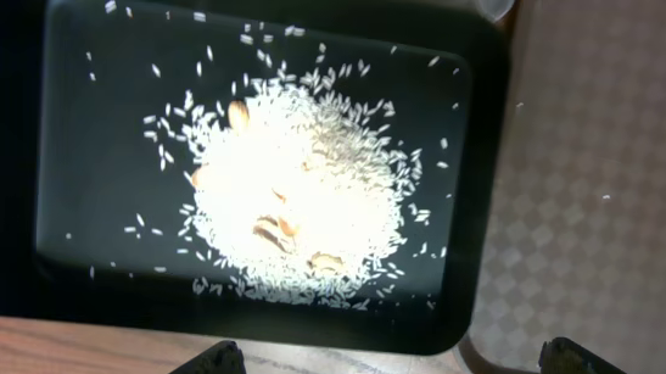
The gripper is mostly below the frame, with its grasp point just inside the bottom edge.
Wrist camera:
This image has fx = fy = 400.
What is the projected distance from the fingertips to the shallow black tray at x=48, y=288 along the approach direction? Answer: Roughly 11.9 cm.
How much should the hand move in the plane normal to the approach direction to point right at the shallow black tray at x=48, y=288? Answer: It's 20.2 cm to the left and 6.6 cm down.
